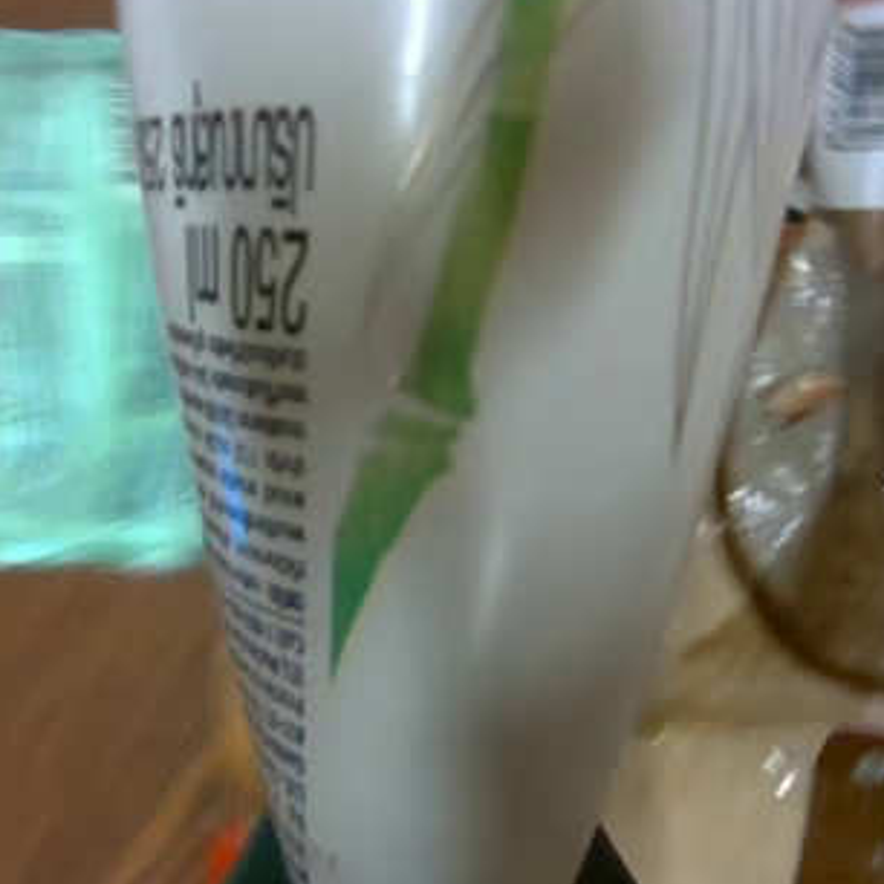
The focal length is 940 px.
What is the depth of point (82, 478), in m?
0.22
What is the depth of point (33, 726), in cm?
26.1
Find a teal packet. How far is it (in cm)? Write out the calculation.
Pixel: (65, 489)
Opposite edges: (16, 32), (68, 561)
Size in the image = √((68 − 16)² + (561 − 32)²) = 532 px
Actual size ≈ 12.5 cm
Depth = focal length × actual size / size in the image = 940 × 12.5 / 532 = 22.1 cm
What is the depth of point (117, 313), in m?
0.22
